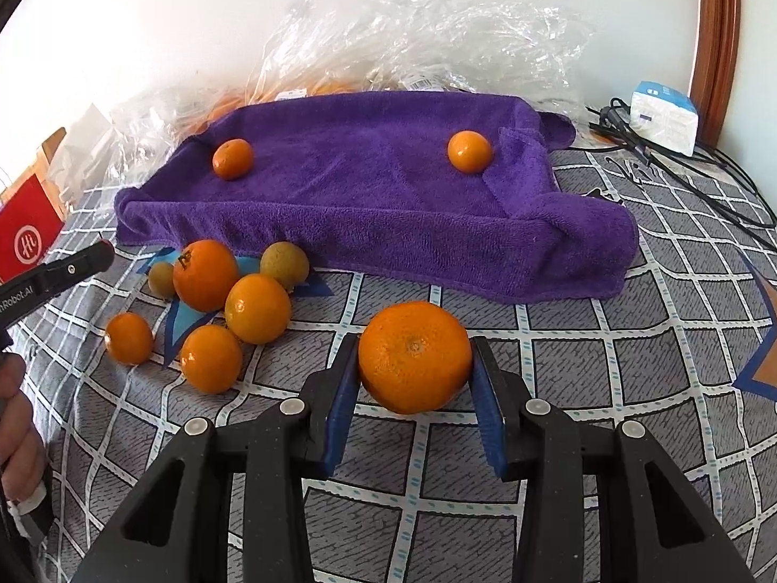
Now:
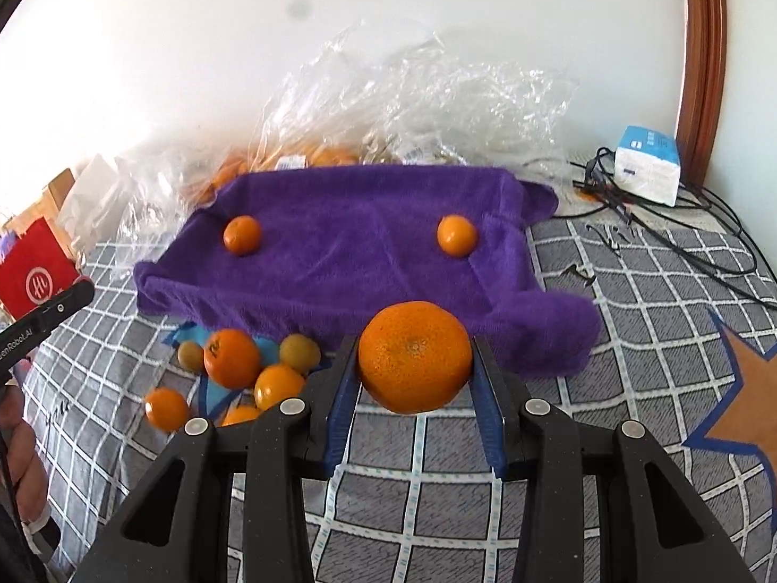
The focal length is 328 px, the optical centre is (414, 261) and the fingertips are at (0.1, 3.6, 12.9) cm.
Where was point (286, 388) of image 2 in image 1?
[263, 298]
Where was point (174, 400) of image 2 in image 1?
[138, 328]
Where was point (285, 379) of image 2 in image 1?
[263, 289]
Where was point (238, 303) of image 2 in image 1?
[219, 214]
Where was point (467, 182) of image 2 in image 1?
[479, 109]
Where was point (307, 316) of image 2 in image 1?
[296, 219]
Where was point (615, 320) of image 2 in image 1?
[648, 243]
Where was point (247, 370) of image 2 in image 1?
[221, 285]
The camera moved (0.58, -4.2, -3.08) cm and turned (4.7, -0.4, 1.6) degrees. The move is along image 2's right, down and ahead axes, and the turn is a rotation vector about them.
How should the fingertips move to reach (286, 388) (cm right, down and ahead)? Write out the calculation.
Same point in image 1: (263, 298)
Lens distortion: too large to triangulate
Estimated depth ~ 16.7 cm
Right of the camera ~ -7.3 cm
Down from the camera ~ 7.2 cm
Offset = (right, down, depth) - fingertips = (-7.3, 7.2, 16.7) - (0.1, 3.6, 12.9) = (-7.4, 3.6, 3.8) cm
Between the fingers? no
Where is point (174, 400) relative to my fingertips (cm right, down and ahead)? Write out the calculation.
Same point in image 1: (138, 328)
Lens distortion: too large to triangulate
Estimated depth ~ 16.2 cm
Right of the camera ~ -16.1 cm
Down from the camera ~ 9.4 cm
Offset = (right, down, depth) - fingertips = (-16.1, 9.4, 16.2) - (0.1, 3.6, 12.9) = (-16.2, 5.8, 3.3) cm
Between the fingers? no
